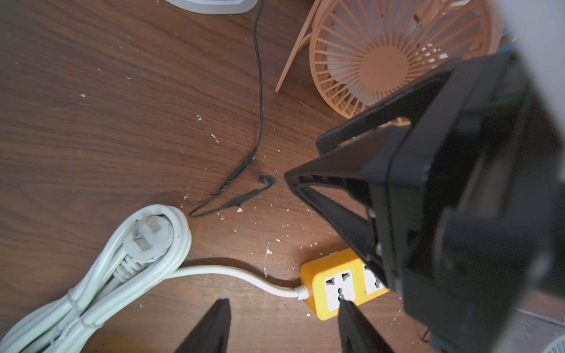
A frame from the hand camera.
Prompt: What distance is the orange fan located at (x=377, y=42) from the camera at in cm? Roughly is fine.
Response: 15

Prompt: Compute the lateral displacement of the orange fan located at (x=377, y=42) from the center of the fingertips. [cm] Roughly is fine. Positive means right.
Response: +7

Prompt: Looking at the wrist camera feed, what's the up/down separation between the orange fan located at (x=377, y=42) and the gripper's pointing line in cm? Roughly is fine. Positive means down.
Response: -11

